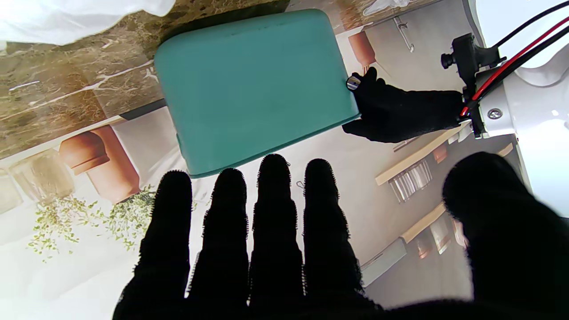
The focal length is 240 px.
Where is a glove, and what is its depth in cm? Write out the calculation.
Pixel: (403, 114)
Endpoints: (355, 99), (453, 127)
Span in the image = √((453 − 355)² + (127 − 99)²) = 102 px
Real span ≈ 12.3 cm
Distance = focal length × real span ÷ span in the image = 240 × 12.3 ÷ 102 = 28.9 cm
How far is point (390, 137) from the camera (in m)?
0.31
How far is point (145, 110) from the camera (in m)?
0.53
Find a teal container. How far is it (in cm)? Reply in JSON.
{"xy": [251, 71], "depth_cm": 25.1}
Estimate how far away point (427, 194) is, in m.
0.80
